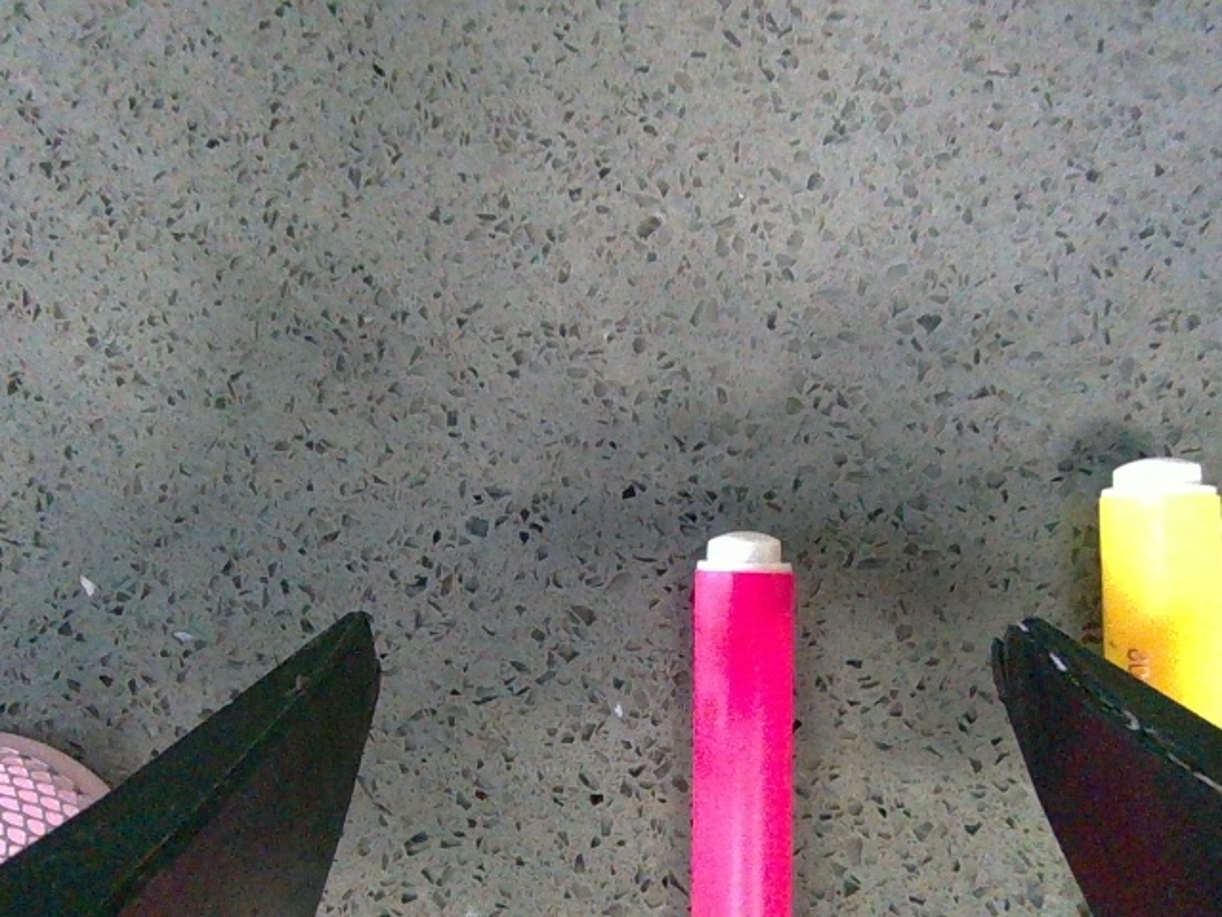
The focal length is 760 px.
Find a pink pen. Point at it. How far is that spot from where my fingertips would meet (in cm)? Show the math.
Where the fingertips would meet: at (671, 638), depth ≈ 10.0 cm
Pink pen: at (741, 746), depth ≈ 11.0 cm
Forward = object depth − fingertip depth = 11.0 − 10.0 = 1.0 cm
Right of the fingertips ≈ 1.1 cm
Down from the fingertips ≈ 1.8 cm
Total distance = √(forward² + right² + down²) = √(1.0² + 1.1² + 1.8²) = 2.3 cm
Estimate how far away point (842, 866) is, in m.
0.117
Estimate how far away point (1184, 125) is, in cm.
12.4
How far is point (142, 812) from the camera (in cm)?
6.3
